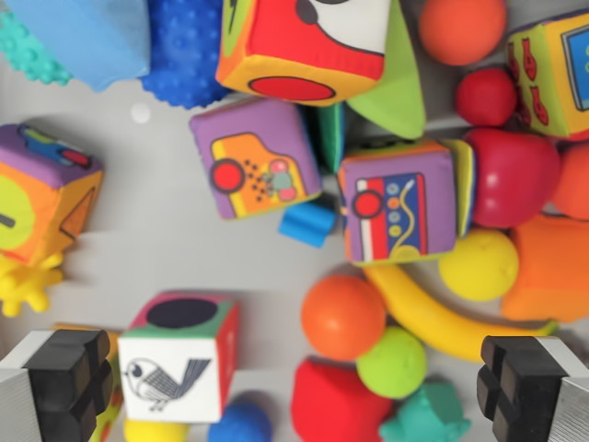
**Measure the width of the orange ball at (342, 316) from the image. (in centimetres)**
Around 7.2 cm, I'd say.

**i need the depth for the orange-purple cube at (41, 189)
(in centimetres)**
Close to 35.0 cm.

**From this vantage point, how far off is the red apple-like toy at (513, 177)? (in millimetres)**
Roughly 335 mm from the viewpoint.

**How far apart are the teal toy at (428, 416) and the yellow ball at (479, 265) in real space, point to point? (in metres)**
They're about 0.146 m apart.

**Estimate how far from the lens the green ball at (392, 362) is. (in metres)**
Looks like 0.397 m.

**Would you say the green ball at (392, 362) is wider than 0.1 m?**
No

